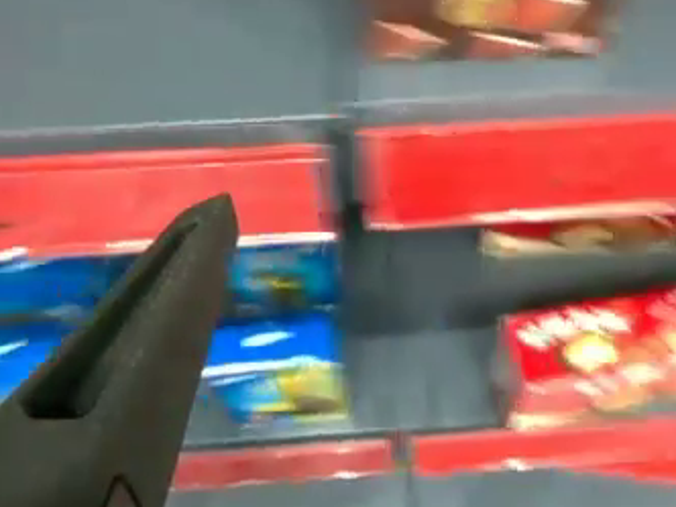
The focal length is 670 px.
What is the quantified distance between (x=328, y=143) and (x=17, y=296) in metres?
0.41

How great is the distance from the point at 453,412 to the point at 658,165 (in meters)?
0.40

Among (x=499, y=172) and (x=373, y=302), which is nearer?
(x=499, y=172)

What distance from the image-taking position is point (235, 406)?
1.829 ft

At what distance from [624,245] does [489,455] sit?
0.810ft

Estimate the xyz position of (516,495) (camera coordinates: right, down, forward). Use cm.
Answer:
(23.4, 31.9, 85.4)

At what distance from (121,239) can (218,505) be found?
678 millimetres

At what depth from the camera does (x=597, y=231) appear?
2.024 feet

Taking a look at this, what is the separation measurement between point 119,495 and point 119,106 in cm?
20.1

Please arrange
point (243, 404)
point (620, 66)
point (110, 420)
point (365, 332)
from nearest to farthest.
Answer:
point (110, 420)
point (620, 66)
point (243, 404)
point (365, 332)

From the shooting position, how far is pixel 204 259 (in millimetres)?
115

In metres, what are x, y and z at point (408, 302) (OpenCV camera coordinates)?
(0.070, 0.048, 0.652)

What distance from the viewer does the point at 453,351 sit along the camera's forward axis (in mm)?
622

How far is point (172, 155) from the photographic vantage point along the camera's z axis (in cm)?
25.1

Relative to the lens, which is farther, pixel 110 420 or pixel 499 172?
pixel 499 172

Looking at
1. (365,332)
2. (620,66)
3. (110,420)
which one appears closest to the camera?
(110,420)

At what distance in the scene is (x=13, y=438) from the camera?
8.1cm

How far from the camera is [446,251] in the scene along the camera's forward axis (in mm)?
673

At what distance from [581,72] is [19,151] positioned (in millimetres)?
208

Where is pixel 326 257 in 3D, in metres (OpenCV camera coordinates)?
(-0.008, 0.003, 0.588)

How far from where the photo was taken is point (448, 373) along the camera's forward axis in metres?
0.61

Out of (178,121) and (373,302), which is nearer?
(178,121)

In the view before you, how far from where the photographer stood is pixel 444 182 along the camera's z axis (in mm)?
247
